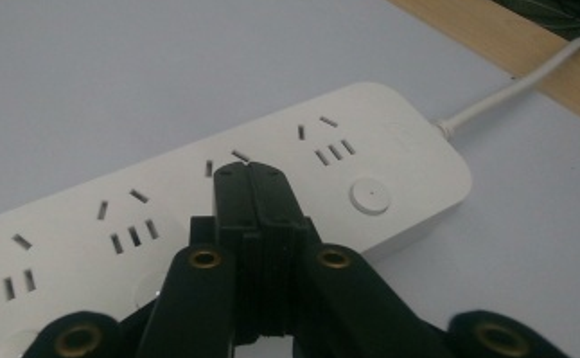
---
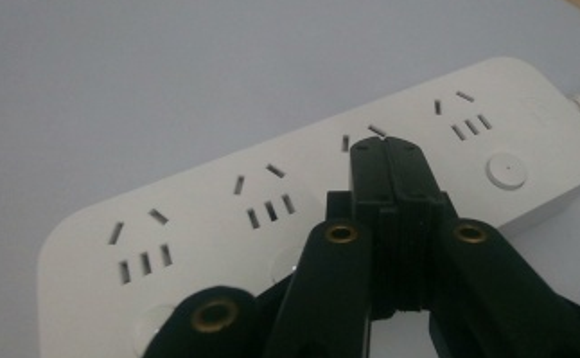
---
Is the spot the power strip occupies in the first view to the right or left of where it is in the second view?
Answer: left
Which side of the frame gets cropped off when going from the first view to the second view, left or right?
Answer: right
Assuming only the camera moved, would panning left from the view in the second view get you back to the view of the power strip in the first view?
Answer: no
